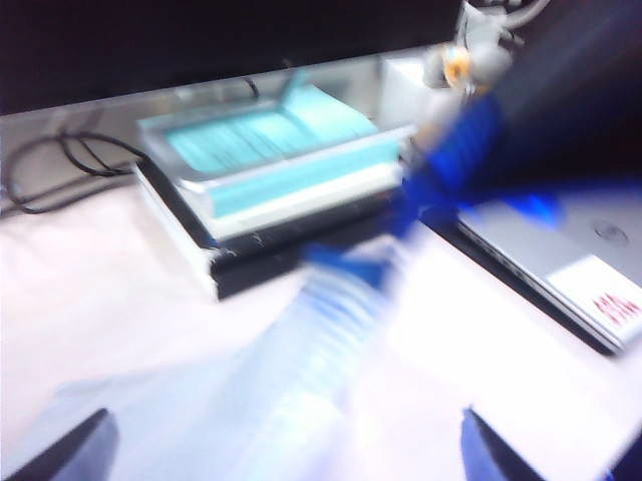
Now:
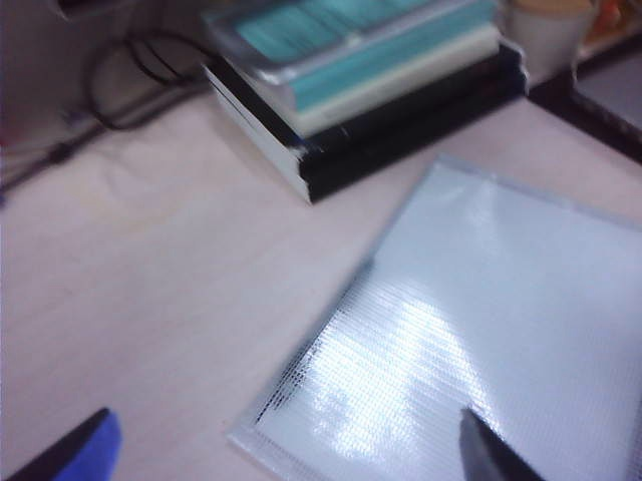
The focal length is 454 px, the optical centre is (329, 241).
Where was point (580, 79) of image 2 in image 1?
[464, 214]
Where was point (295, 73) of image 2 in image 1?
[218, 185]
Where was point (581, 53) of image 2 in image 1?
hidden
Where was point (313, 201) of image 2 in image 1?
[220, 299]
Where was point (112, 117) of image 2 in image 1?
[31, 199]
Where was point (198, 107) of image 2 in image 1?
[120, 198]
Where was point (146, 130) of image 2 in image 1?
[64, 216]
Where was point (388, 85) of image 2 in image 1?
[302, 202]
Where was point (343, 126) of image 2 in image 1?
[257, 234]
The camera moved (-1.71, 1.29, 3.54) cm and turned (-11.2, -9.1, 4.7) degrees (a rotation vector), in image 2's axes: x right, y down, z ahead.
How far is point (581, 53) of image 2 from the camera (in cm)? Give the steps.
Match in image 1: hidden, so can't triangulate
Depth by eye ≈ 54.4 cm
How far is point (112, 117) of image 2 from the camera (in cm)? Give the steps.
Match in image 1: (31, 199)
Lens distortion: small
Corrected for the turn = (31, 199) rotated by (11.2, 9.1, -4.7) degrees = (112, 135)
Parallax in y = 135 - 117 = 18 px
Pixels from centre = 135 - 241 = -106 px
Depth = (focal length * move down - pixels from centre * move ahead) / parallax = (454 * 1.29 - (-106) * 3.54) / 18 = (585.66 - (-375.24)) / 18 = 960.9 / 18 = 53.4 cm
